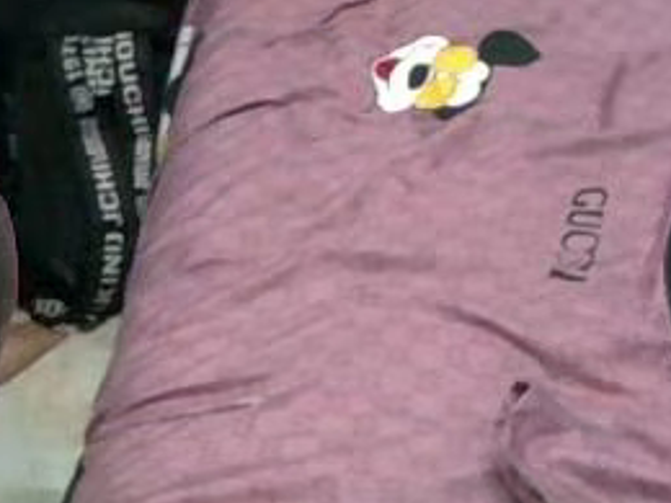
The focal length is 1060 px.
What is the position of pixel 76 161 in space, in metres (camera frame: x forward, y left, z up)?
(1.162, 0.291, 0.101)

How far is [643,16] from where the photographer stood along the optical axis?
2.756 feet

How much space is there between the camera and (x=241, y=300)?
63.7 centimetres

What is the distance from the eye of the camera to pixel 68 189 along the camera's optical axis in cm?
116.8

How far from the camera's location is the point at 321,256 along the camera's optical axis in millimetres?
656

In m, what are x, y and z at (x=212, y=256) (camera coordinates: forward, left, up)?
(0.675, 0.079, -0.003)

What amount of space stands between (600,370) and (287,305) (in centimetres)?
18.0

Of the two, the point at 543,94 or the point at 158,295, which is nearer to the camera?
the point at 158,295

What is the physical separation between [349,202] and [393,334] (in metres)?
0.130

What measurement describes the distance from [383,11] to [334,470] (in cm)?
48.4

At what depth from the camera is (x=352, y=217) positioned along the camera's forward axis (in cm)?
68.4

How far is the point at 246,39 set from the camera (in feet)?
2.896

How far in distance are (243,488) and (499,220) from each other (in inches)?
9.72

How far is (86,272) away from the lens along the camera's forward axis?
3.839 ft

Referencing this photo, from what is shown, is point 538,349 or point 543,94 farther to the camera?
point 543,94

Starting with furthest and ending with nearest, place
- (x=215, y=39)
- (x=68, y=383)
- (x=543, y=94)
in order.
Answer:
1. (x=68, y=383)
2. (x=215, y=39)
3. (x=543, y=94)

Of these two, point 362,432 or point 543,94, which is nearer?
point 362,432

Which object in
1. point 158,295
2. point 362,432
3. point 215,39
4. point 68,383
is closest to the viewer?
point 362,432

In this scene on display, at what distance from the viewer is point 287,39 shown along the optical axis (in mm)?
872

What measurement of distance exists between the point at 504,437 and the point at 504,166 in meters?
0.276

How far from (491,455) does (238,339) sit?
0.165 metres

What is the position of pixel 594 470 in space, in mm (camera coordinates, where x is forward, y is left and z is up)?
(470, -111, -94)

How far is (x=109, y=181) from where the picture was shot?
1.162 meters
